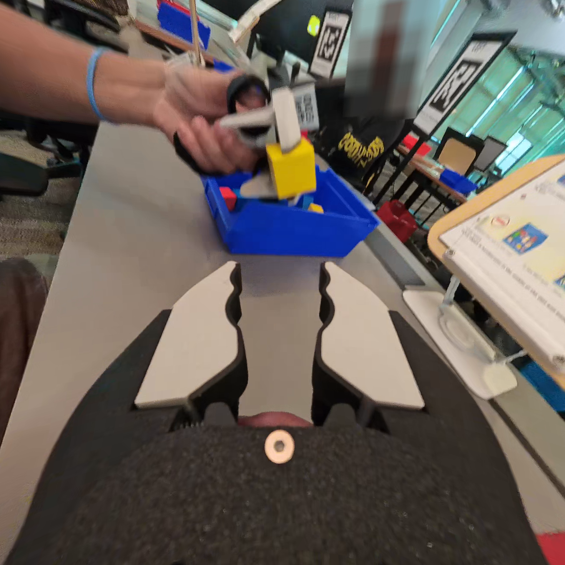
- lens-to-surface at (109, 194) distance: 36.9 centimetres
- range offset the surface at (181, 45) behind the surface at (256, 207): 102.7 centimetres
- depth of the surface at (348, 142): 118.6 centimetres
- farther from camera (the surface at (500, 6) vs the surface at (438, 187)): The surface at (500, 6)
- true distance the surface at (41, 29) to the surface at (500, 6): 688.0 centimetres
